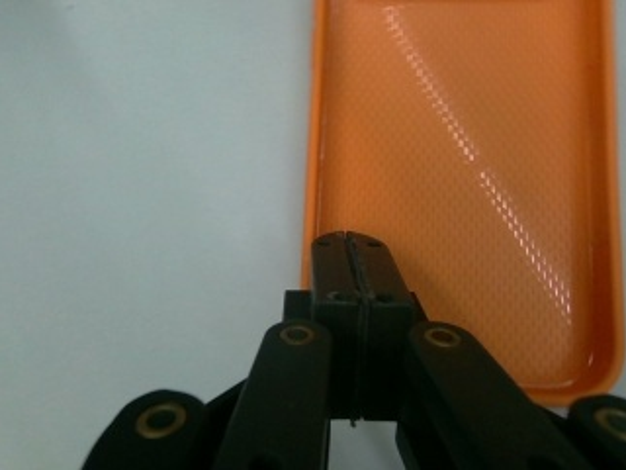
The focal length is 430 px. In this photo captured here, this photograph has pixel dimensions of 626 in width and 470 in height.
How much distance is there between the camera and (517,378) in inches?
3.76

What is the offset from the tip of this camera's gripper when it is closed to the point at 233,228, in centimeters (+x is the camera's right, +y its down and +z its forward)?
(-2.8, -0.8, 0.5)

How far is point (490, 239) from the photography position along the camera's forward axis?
0.099 m

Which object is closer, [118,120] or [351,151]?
[351,151]

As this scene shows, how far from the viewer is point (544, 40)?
12.0cm

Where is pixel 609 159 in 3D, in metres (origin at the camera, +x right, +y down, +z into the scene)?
(0.078, -0.020, 0.113)

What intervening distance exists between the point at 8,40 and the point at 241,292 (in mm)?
111

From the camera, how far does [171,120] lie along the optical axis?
0.124 meters

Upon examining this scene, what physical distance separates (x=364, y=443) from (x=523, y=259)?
0.054m

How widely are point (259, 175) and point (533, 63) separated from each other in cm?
8.2

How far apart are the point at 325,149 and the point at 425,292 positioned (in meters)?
0.047

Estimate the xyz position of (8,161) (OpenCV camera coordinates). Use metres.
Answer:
(-0.092, -0.022, 0.125)

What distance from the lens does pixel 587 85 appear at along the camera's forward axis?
118 millimetres

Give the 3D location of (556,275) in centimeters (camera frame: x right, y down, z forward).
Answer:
(5.5, 0.9, 9.7)

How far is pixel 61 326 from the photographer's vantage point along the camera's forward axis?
11.6 centimetres

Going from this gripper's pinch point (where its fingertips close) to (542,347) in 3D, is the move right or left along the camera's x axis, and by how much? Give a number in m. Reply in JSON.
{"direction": "right", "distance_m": 0.045}

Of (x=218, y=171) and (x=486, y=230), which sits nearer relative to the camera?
(x=486, y=230)

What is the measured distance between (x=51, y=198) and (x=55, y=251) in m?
0.016

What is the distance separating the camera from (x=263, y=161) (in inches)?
4.74

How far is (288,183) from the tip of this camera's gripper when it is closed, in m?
0.025

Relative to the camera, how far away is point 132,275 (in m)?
0.117

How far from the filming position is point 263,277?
0.115m

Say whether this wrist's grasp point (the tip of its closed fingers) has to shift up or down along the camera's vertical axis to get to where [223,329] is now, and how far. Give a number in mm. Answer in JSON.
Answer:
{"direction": "down", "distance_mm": 19}

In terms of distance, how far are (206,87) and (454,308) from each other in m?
0.092
